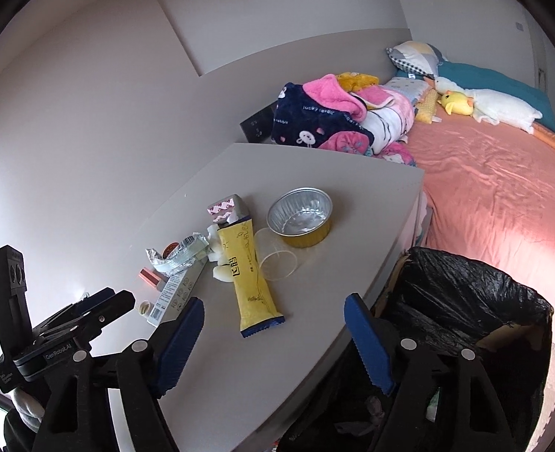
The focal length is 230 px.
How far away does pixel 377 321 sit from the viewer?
0.272 feet

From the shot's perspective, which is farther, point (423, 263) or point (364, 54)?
point (364, 54)

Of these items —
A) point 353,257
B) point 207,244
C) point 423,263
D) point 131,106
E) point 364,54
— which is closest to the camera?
point 353,257

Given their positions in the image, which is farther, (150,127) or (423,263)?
(150,127)

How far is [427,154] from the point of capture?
709 mm

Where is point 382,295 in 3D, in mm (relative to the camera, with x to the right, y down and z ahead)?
(152, 98, 294)

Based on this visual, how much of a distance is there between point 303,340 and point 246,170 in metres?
0.359

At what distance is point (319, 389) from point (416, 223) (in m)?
0.309

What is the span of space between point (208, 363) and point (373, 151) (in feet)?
2.175

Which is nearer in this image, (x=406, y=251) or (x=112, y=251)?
(x=406, y=251)

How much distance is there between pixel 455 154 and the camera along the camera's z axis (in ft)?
2.191

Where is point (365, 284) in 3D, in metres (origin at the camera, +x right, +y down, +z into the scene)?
(0.092, 0.060, 0.218)

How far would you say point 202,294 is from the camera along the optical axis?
0.281 meters

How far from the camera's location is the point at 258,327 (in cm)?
21.4

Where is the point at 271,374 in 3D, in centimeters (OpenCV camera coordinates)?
(-0.5, 14.1, 18.5)

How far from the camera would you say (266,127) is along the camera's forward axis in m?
0.664

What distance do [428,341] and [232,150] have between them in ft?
2.131

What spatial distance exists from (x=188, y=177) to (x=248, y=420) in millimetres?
538

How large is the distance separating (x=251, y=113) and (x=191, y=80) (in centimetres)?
21.3

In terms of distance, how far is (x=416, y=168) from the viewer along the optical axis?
0.994ft

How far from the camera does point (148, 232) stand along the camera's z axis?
0.448 meters

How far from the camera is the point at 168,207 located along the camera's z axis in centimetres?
49.0

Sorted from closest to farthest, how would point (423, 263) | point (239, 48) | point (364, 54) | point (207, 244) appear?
point (207, 244), point (423, 263), point (239, 48), point (364, 54)
